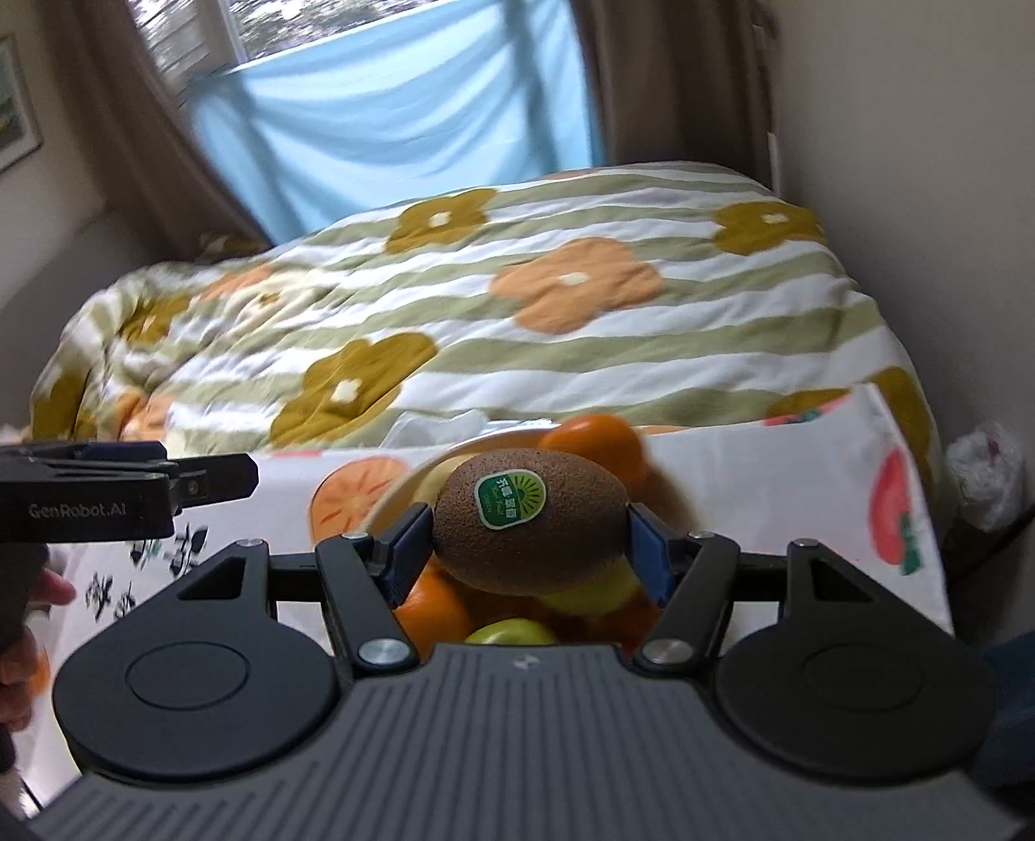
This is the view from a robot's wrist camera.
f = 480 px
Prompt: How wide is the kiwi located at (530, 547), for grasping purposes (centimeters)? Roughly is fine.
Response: In reality, the kiwi located at (530, 547) is 5 cm wide.

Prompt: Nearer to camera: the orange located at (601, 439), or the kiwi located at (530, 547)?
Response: Of the orange located at (601, 439) and the kiwi located at (530, 547), the shallower in depth is the kiwi.

